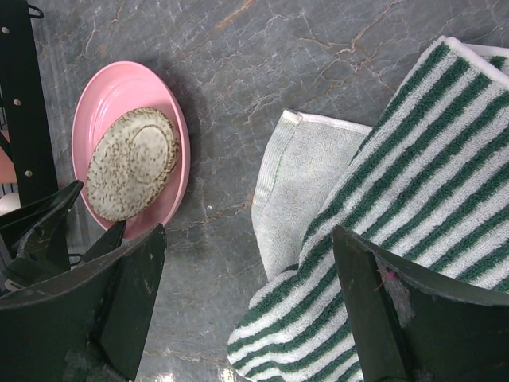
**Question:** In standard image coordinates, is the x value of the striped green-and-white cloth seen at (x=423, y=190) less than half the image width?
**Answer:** No.

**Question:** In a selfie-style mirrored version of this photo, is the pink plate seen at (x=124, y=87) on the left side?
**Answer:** No.

